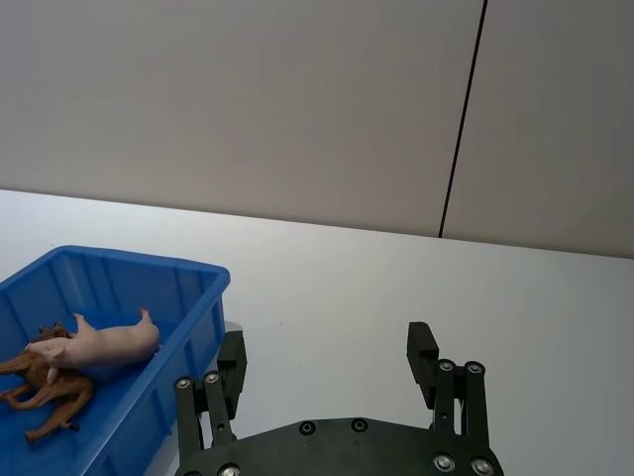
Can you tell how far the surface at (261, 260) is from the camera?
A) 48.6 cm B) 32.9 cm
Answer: A)
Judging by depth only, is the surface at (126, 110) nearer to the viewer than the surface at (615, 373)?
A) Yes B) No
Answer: B)
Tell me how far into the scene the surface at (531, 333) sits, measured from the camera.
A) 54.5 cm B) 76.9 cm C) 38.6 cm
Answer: C)
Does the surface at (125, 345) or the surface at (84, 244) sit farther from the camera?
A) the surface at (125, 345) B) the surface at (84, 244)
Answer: B)
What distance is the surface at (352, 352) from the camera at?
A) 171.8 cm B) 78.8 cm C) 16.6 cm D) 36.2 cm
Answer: D)
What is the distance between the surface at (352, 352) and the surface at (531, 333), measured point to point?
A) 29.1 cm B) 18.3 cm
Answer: B)
